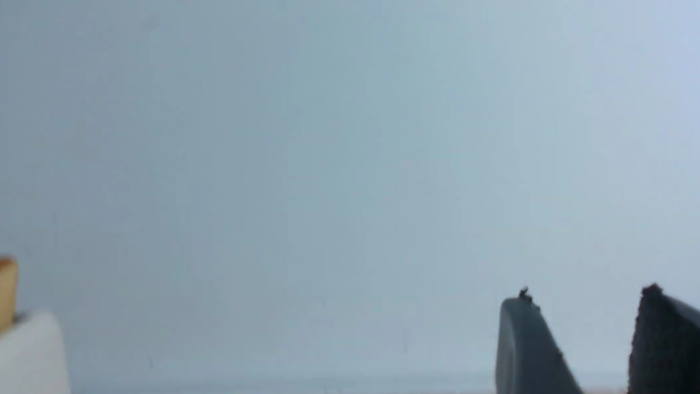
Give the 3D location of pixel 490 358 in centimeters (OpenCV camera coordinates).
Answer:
(17.4, 20.0, 74.4)

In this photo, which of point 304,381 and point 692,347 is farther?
point 304,381

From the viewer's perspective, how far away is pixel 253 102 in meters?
0.69

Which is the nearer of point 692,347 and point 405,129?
point 692,347

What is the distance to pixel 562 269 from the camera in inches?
28.46

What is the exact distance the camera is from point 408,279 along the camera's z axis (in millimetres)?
724

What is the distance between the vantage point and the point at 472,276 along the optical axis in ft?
2.37

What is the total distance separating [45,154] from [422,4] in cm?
46.6

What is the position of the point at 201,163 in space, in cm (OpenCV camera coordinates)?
(-17.3, -3.9, 70.3)

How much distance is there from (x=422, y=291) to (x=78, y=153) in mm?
436

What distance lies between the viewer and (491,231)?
2.338 feet

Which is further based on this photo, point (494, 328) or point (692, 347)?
point (494, 328)

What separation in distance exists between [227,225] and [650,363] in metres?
0.64

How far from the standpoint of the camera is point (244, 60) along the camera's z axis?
2.230 ft

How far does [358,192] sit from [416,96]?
13.0 cm

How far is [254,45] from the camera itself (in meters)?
0.68

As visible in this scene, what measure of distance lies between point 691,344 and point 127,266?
71.8cm

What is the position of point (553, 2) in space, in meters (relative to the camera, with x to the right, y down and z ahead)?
(0.226, -0.216, 0.667)

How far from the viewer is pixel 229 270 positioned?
2.383ft

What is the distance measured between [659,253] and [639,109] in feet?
0.58

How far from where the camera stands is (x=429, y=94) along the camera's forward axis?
68.4 centimetres
